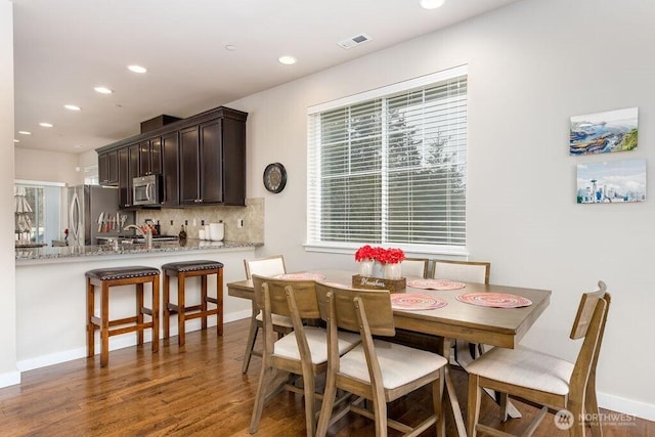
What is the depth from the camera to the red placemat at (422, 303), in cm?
204.7
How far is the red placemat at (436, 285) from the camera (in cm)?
254.1
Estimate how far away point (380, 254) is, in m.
2.43
